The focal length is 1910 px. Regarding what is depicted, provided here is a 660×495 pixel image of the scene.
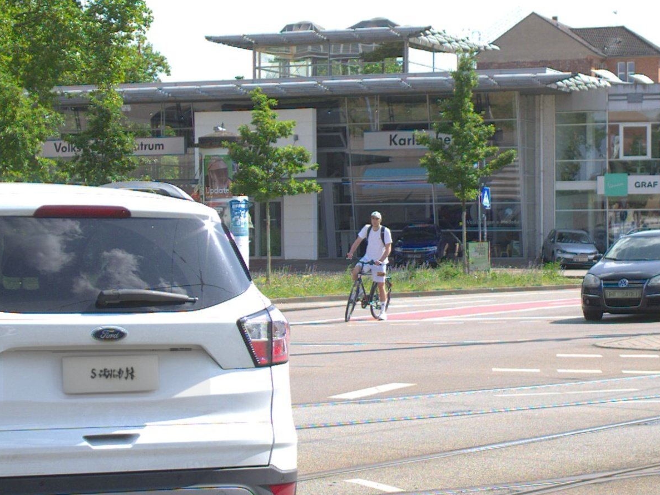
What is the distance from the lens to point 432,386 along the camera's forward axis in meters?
17.9

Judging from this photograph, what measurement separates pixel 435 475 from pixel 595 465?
3.74ft

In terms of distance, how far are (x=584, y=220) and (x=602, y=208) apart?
1.47m

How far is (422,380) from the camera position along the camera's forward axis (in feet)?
62.2

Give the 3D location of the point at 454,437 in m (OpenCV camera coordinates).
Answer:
(0.89, 1.34, 13.53)

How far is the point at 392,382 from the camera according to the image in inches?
723

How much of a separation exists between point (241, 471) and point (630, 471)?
5862mm

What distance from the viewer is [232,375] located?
21.5ft

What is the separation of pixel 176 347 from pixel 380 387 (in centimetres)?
1143

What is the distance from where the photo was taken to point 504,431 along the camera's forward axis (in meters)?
14.0

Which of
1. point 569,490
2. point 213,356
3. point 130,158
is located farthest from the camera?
point 130,158

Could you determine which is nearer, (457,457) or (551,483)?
(551,483)

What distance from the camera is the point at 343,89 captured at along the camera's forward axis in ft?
252

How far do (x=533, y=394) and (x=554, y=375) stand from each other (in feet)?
6.53

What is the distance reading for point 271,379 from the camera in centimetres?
660

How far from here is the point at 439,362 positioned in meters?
20.6

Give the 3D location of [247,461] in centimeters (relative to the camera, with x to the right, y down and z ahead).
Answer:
(-28, 72, 647)

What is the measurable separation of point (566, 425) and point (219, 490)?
8.35 m

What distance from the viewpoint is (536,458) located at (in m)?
12.5

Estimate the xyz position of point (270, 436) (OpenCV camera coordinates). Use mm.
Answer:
(-206, 646, 6552)

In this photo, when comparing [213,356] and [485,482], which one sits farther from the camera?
[485,482]

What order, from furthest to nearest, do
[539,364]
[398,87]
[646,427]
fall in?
1. [398,87]
2. [539,364]
3. [646,427]

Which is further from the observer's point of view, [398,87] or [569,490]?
[398,87]
